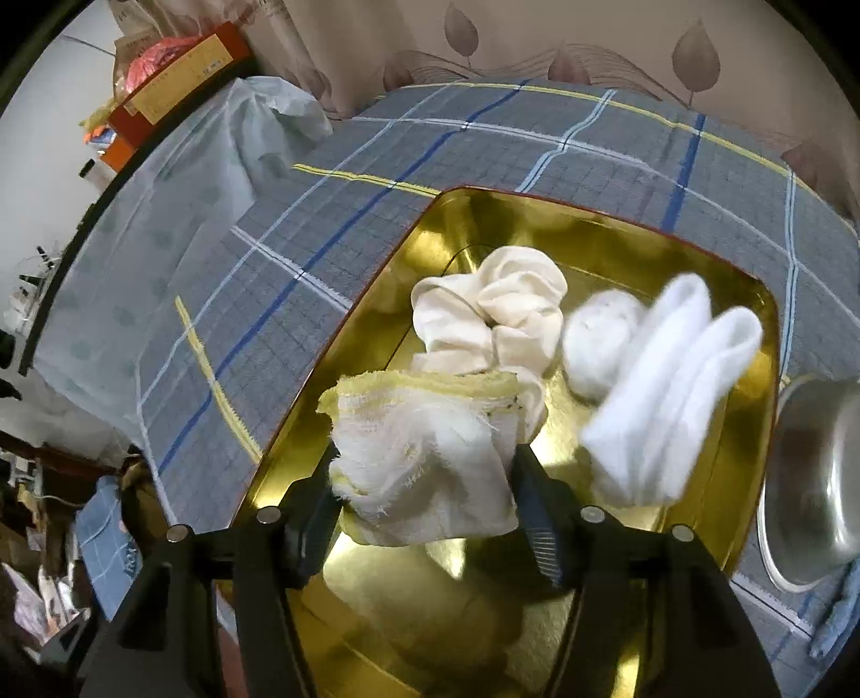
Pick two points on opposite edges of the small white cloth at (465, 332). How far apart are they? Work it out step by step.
Actual span ≈ 6.2 cm
Opposite edges: (413, 323), (556, 350)
Apparent span = sqrt((556 - 413)^2 + (350 - 323)^2) = 146 px
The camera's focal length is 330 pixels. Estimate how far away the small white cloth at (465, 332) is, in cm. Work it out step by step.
Distance from the camera = focal length * actual span / apparent span = 330 * 6.2 / 146 = 14.0 cm
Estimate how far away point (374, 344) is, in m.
0.159
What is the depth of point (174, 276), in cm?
58.8
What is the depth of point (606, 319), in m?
0.117
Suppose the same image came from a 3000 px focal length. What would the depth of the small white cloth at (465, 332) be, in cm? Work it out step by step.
Distance from the camera = focal length * actual span / apparent span = 3000 * 6.2 / 146 = 127.4 cm
